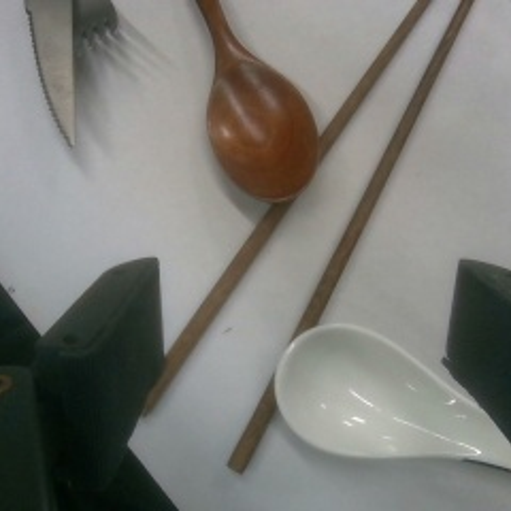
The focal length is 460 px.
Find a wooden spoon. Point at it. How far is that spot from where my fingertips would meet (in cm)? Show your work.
Where the fingertips would meet: at (299, 291), depth ~ 11.2 cm
Wooden spoon: at (262, 128), depth ~ 17.4 cm
Ahead = object depth - fingertip depth = 17.4 - 11.2 = 6.2 cm
Right of the fingertips ~ -0.9 cm
Down from the fingertips ~ -5.6 cm
Distance = sqrt(ahead**2 + right**2 + down**2) = sqrt(6.2**2 + (-0.9)**2 + (-5.6)**2) = 8.4 cm
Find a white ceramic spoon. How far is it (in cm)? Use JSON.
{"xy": [369, 407], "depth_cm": 15.9}
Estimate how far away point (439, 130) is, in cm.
18.8
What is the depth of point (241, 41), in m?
0.206
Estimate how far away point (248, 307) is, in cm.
17.9
